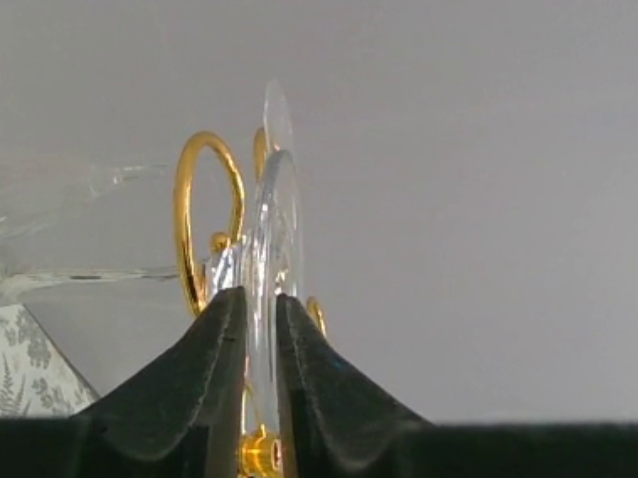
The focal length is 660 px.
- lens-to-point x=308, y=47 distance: 18.9 in
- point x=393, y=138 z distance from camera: 21.5 in
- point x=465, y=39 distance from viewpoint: 18.9 in
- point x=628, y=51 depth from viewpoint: 19.3 in
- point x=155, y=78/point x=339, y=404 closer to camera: point x=339, y=404
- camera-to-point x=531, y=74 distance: 19.8 in
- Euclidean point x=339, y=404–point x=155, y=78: 17.8 in
